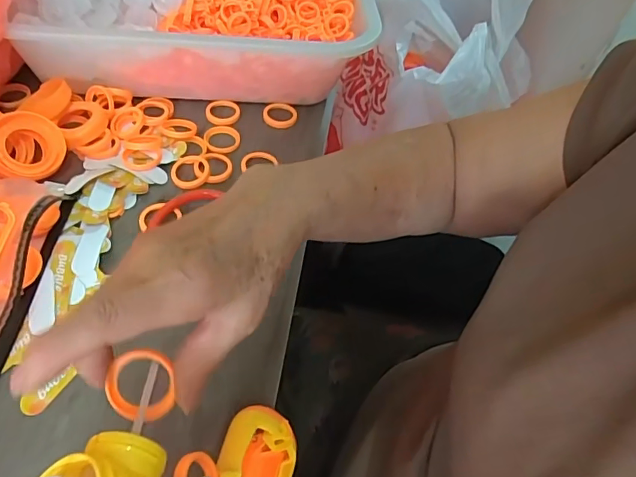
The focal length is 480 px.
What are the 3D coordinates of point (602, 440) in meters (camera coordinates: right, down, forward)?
(0.104, 0.074, 0.187)

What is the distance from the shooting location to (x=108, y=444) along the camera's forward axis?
18.0 centimetres

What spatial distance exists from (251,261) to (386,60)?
1.532 feet

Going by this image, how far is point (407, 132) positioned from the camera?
13.51 inches

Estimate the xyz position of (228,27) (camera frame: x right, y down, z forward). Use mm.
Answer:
(-88, -207, 458)

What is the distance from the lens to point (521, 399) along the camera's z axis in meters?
0.22

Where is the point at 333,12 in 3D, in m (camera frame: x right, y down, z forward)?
(0.014, -0.229, 0.482)

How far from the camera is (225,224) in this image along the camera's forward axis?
0.22 m

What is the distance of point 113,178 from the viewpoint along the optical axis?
397 millimetres

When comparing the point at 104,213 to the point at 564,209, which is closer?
the point at 564,209

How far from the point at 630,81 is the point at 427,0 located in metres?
0.42

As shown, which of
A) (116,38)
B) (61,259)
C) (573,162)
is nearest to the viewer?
(573,162)

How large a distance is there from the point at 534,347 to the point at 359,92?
20.02 inches

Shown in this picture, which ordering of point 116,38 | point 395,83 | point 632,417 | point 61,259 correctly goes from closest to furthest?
point 632,417 < point 61,259 < point 116,38 < point 395,83

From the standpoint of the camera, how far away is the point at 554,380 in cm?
20.9

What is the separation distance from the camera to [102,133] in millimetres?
428

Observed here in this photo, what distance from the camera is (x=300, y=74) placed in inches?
17.92

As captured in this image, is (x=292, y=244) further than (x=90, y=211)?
No

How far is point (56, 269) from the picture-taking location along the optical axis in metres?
0.34

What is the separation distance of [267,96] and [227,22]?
8.0 centimetres

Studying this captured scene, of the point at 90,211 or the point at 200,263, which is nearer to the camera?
the point at 200,263

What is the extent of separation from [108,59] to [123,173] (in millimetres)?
112

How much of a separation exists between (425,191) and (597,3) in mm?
515
